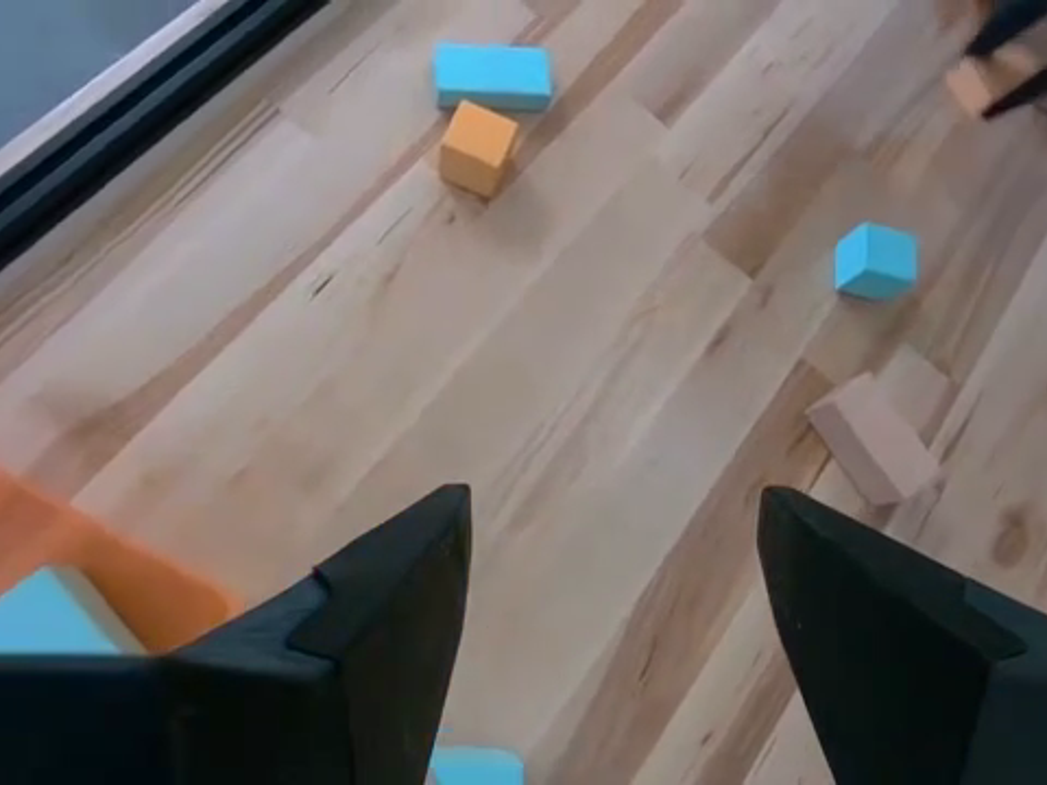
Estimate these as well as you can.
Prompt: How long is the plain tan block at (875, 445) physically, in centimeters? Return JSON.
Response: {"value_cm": 6.1}

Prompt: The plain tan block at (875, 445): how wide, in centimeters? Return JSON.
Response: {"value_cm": 3.8}

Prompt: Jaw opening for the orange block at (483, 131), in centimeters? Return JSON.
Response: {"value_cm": 3.2}

